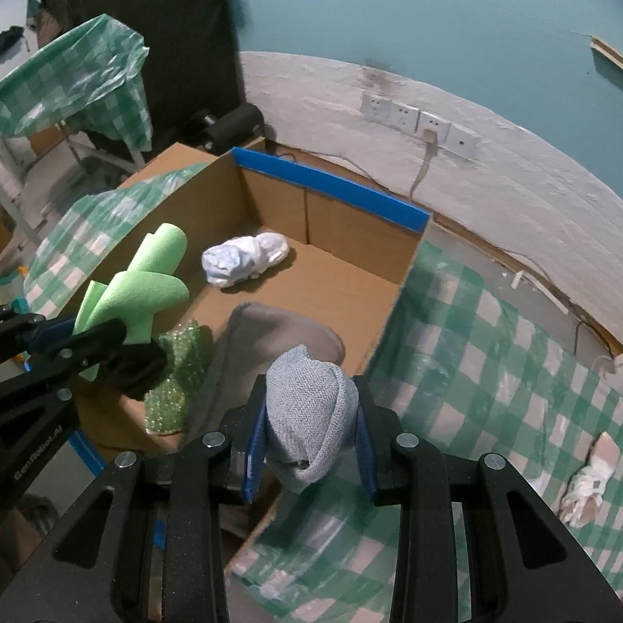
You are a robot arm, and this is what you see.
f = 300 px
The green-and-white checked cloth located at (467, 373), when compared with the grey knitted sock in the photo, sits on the right.
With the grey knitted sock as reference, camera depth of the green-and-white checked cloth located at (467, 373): farther.
